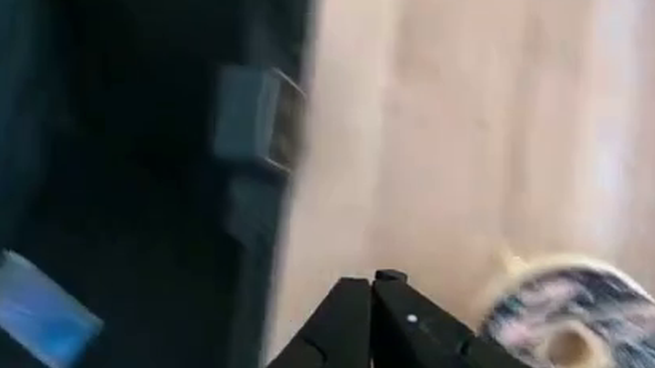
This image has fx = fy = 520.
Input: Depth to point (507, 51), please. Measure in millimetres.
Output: Roughly 261 millimetres.
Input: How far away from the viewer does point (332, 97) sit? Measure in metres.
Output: Maybe 0.276 metres.
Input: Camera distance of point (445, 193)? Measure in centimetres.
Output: The depth is 25.9 centimetres.
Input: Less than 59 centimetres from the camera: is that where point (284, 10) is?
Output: Yes
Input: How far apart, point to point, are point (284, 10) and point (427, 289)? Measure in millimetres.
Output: Estimated: 168 millimetres.
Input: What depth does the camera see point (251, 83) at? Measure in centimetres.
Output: Looks like 22.9 centimetres.
